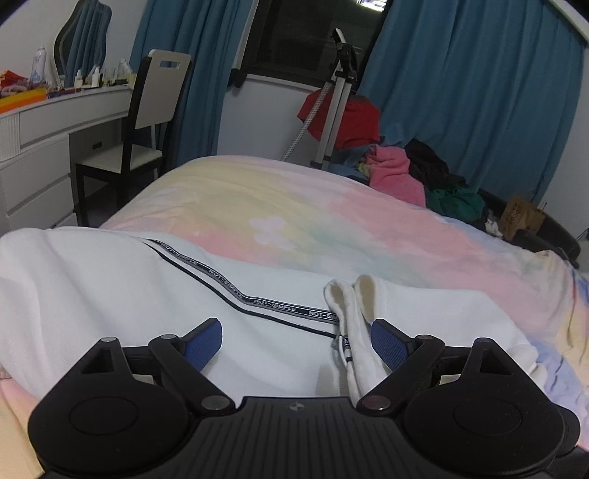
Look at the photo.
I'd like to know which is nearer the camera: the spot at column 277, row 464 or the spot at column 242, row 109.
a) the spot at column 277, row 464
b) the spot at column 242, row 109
a
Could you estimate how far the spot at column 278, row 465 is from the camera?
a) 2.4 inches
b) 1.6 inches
b
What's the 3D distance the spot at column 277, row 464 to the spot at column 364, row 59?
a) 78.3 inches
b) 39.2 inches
a
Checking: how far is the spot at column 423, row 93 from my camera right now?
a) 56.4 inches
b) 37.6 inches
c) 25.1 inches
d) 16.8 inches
a
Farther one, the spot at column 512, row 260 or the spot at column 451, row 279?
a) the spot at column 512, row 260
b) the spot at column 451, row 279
a
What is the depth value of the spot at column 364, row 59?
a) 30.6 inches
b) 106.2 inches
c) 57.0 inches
c
